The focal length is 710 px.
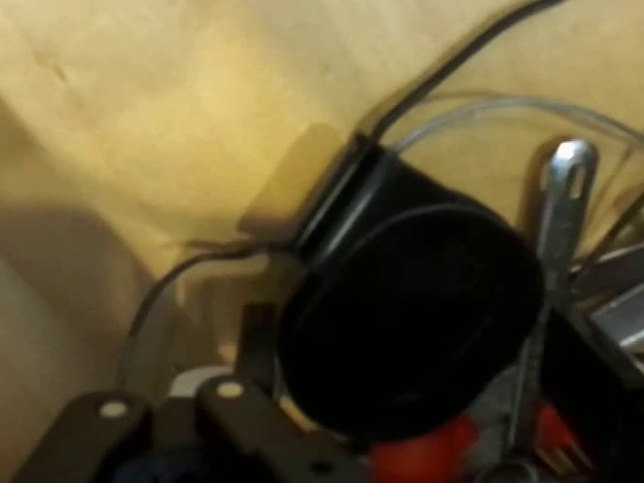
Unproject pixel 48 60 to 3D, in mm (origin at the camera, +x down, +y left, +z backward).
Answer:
(-35, 53, -135)

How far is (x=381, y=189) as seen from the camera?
146 mm

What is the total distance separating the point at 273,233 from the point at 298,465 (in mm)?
77

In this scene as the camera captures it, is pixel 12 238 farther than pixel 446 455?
No

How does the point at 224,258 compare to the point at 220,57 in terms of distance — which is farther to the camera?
the point at 224,258

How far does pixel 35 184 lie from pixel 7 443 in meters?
0.06

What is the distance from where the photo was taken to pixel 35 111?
13.9 centimetres

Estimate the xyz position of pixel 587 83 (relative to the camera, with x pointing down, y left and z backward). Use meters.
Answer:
(-0.034, -0.057, -0.160)

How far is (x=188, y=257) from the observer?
16.2 centimetres

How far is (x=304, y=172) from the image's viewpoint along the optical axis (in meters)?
0.16

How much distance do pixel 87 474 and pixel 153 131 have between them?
0.245 ft

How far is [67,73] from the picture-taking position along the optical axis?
0.449 feet

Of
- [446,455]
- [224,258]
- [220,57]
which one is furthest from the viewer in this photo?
[446,455]

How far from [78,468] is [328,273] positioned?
66mm

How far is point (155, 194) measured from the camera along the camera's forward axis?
0.15m

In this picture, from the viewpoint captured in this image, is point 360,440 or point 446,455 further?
point 446,455

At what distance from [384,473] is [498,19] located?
112 mm

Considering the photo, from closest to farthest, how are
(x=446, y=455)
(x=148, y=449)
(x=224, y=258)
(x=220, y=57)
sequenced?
(x=148, y=449), (x=220, y=57), (x=224, y=258), (x=446, y=455)

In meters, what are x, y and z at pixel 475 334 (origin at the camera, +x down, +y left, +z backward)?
(0.020, -0.033, -0.157)

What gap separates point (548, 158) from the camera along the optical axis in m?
0.17

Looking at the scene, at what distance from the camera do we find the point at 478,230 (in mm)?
148

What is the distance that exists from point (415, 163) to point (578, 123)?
38mm

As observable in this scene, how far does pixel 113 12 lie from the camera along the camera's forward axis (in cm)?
13.4
